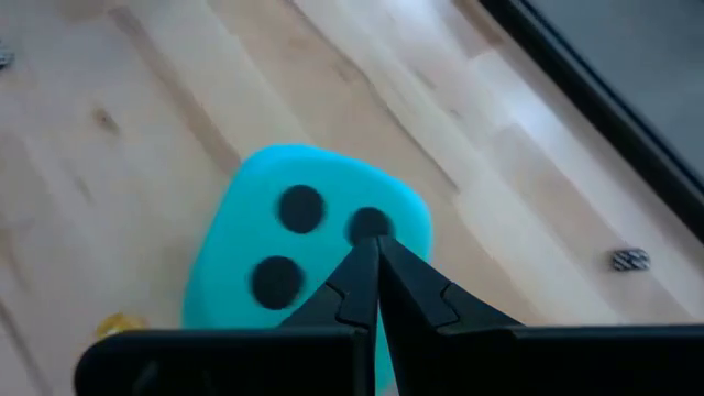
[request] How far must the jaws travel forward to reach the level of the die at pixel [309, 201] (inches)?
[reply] 0.7 in
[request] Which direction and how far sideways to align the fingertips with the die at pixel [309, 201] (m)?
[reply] left 0.024 m
